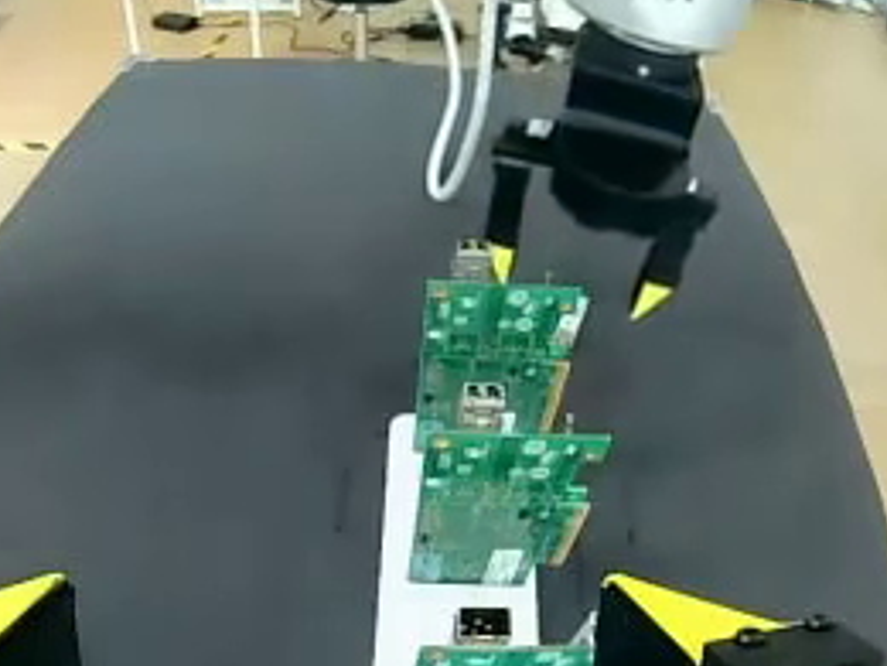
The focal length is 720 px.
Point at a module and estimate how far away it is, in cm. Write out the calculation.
Pixel: (503, 503)
Endpoints: (422, 506), (589, 510)
Span in the image = sqrt((589 - 422)**2 + (510 - 506)**2) = 167 px
Physical span ~ 6.7 cm
Depth = focal length * physical span / span in the image = 720 * 6.7 / 167 = 28.9 cm
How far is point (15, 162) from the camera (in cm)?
207.0
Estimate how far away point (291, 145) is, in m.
0.64
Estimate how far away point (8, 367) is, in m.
0.46
